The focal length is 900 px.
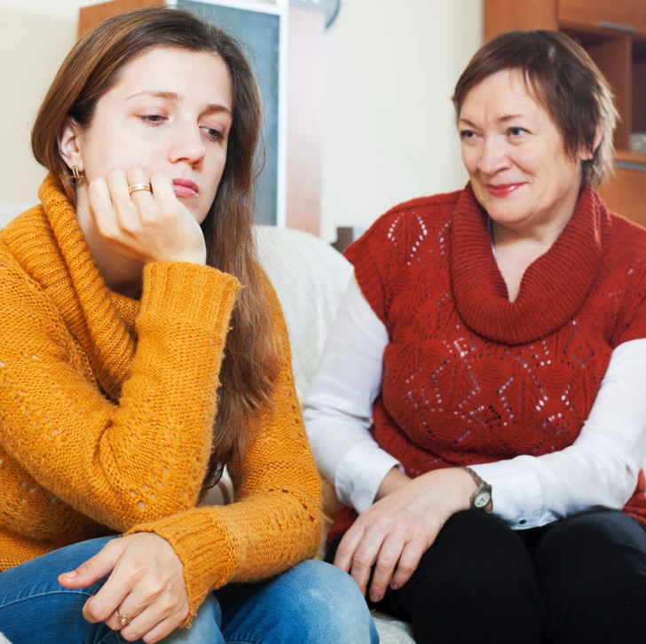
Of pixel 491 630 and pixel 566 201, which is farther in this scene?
pixel 566 201

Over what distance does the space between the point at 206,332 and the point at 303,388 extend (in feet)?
2.59

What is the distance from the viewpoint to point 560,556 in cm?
115

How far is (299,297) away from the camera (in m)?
1.78

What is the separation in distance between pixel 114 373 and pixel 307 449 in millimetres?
256

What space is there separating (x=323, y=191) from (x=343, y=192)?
0.09 meters

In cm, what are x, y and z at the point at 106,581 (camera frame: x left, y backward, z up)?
(20, -85, -24)

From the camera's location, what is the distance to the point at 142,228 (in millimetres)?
979

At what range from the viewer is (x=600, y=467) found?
4.14 feet

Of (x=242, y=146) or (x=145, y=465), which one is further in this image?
(x=242, y=146)

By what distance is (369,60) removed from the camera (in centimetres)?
304

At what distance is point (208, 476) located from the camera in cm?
112

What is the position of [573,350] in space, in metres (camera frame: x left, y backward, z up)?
(-0.37, -1.34, -0.04)

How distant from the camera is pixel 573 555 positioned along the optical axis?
1.13 meters

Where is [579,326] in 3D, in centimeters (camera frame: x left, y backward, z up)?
(-38, -135, -1)

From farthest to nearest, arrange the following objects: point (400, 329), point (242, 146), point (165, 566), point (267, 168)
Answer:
point (267, 168) → point (400, 329) → point (242, 146) → point (165, 566)

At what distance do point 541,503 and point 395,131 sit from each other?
2076mm

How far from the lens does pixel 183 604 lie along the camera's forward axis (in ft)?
2.68

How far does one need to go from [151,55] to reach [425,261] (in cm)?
59

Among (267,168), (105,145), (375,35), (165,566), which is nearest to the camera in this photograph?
(165,566)

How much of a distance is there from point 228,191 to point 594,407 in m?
0.61

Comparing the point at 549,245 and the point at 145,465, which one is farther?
the point at 549,245

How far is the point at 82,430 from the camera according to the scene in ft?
2.91
